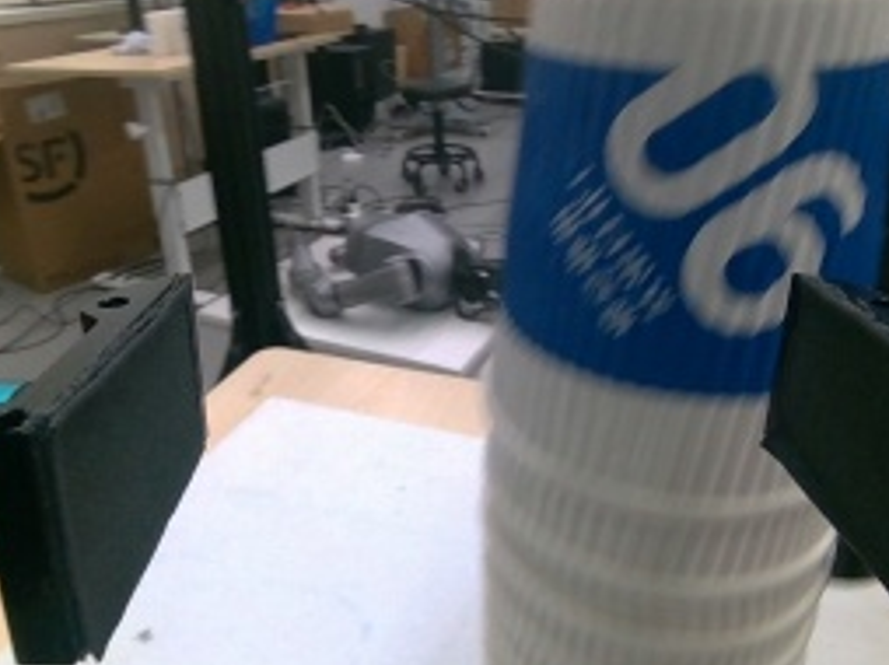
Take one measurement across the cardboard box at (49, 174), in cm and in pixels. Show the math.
True size ~ 65.4 cm
Opposite edges: (20, 87), (83, 277)
Apparent size = sqrt((83 - 20)**2 + (277 - 87)**2) = 200 px
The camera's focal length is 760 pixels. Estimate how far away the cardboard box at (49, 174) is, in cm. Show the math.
Distance = focal length * true size / apparent size = 760 * 65.4 / 200 = 248.5 cm
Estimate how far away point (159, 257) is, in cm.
283.9
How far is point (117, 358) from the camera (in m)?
0.08
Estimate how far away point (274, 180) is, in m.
2.79
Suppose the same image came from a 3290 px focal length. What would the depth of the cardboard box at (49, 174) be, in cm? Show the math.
Distance = focal length * true size / apparent size = 3290 * 65.4 / 200 = 1075.8 cm
